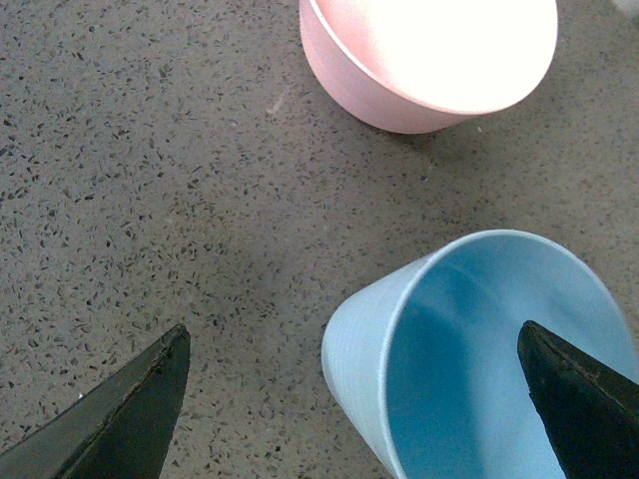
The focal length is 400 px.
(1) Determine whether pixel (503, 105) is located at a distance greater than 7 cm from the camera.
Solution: yes
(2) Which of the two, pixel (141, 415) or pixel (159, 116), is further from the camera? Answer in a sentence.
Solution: For pixel (141, 415) versus pixel (159, 116), the deeper object is pixel (159, 116).
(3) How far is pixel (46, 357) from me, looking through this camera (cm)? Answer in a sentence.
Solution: Judging by eye, pixel (46, 357) is 13.7 cm from the camera.
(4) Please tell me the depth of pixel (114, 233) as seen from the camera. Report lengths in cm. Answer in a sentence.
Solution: Seen from the camera, pixel (114, 233) lies at a depth of 15.2 cm.
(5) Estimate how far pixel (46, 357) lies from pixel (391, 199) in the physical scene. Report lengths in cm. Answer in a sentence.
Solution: The actual distance between pixel (391, 199) and pixel (46, 357) is close to 15.5 cm.
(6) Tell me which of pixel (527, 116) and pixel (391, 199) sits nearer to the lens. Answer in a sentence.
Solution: Measured from the camera, the closer of pixel (527, 116) and pixel (391, 199) is pixel (391, 199).
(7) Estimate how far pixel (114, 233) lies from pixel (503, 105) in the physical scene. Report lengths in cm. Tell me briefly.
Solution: Straight-line distance, pixel (503, 105) to pixel (114, 233): 16.3 cm.
